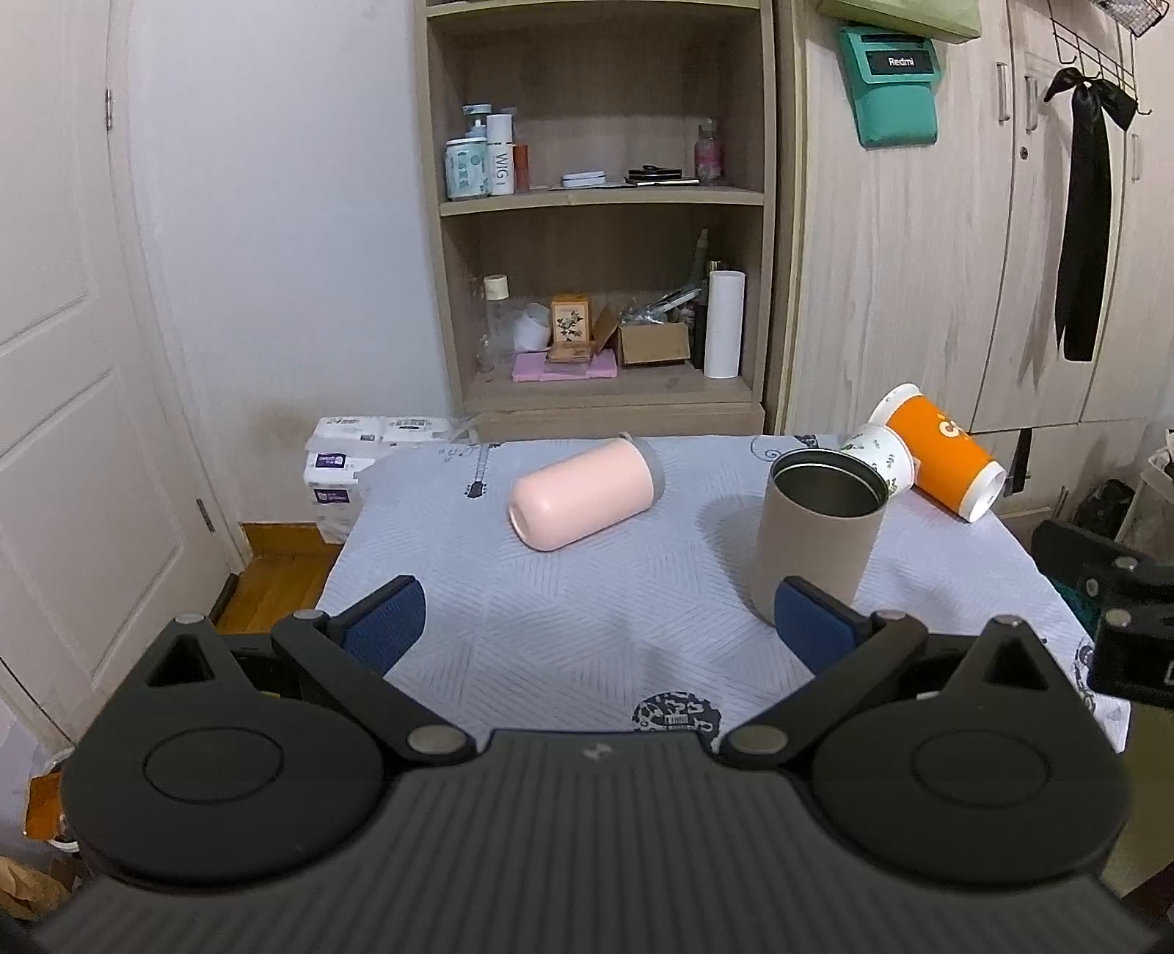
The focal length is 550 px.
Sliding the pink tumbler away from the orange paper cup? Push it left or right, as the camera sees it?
Left.
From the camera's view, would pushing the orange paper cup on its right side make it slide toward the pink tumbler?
Yes.
